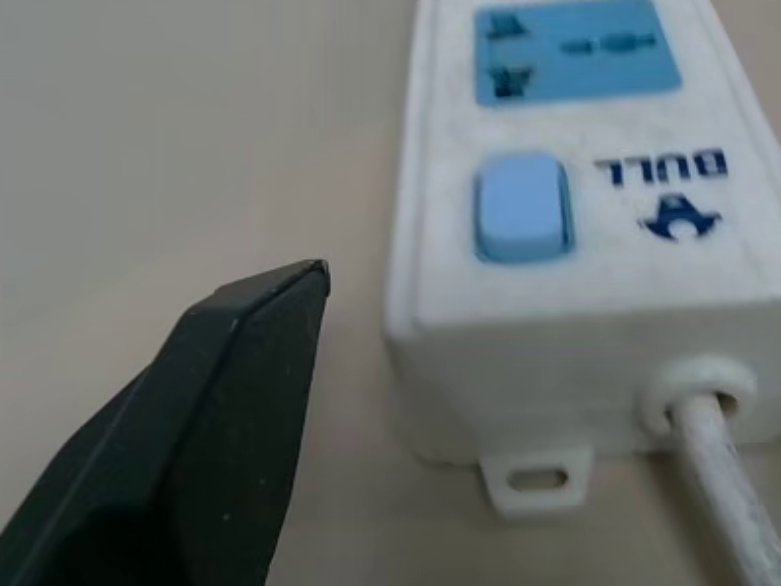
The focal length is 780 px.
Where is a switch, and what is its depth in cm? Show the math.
Pixel: (520, 187)
Edge pixels: (475, 212), (567, 203)
Apparent span = sqrt((567 - 475)^2 + (212 - 203)^2) = 92 px
Real span: about 1.2 cm
Distance from the camera = focal length * real span / apparent span = 780 * 1.2 / 92 = 10.2 cm
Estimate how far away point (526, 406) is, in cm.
9.8
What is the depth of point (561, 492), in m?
0.104
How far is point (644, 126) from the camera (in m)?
0.111
